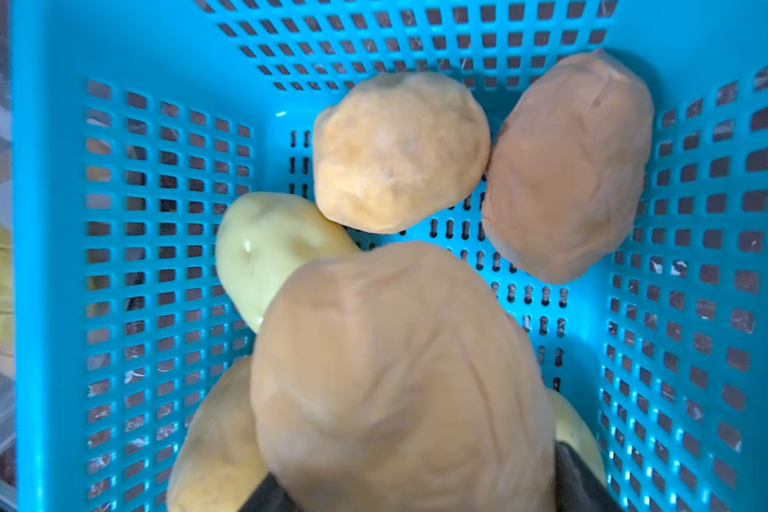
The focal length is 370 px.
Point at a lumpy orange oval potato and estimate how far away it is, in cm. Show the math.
Location: (575, 137)
Edge pixels: (495, 144), (642, 186)
Size in pixels = √((642 - 495)² + (186 - 144)²) = 153 px
Actual size ≈ 5.9 cm
Distance = focal length × actual size / size in pixels = 370 × 5.9 / 153 = 14.3 cm
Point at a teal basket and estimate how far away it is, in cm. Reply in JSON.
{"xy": [195, 31], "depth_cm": 16.3}
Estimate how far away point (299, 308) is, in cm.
7.3
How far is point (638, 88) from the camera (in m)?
0.132
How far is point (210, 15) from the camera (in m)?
0.156
